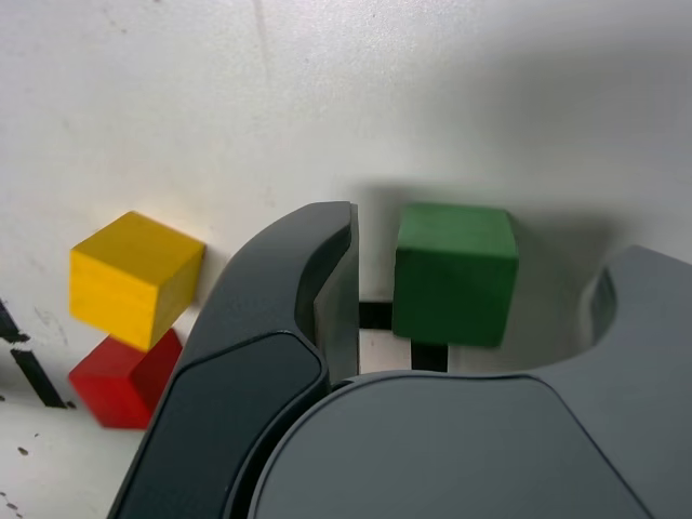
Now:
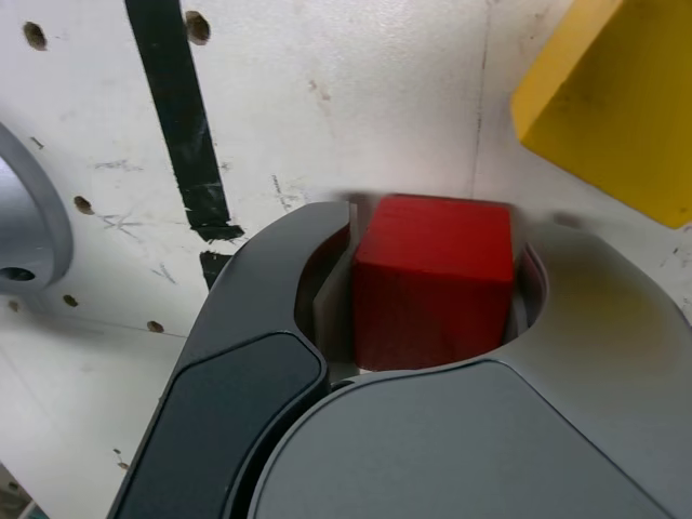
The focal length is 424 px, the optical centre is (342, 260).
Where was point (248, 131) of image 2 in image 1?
[11, 285]
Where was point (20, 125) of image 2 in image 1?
out of view
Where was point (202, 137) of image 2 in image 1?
out of view
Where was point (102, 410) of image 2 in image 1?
out of view
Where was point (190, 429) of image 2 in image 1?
on the gripper
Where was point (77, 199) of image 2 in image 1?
out of view
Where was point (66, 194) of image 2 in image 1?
out of view
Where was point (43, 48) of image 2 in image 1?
out of view
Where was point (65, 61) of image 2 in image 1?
out of view
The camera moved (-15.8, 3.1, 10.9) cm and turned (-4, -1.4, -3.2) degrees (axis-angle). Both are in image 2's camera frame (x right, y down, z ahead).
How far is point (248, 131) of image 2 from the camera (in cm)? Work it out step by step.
In image 1: (11, 285)
Lens distortion: small
Without the rotation = (11, 285) rotated by (4, 1.4, 3.2) degrees = (27, 237)
Shift in x = 27 - 248 = -221 px
Pixels from centre = 27 - 342 = -315 px
Depth = (focal length * move right - pixels from centre * move ahead) / shift = (424 * (-15.8) - (-315) * 10.9) / (-221) = (-6699.2 - (-3433.5)) / (-221) = -3265.7 / (-221) = 14.8 cm
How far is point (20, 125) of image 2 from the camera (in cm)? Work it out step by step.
In image 1: out of view, so can't triangulate
Depth by eye: about 16.9 cm
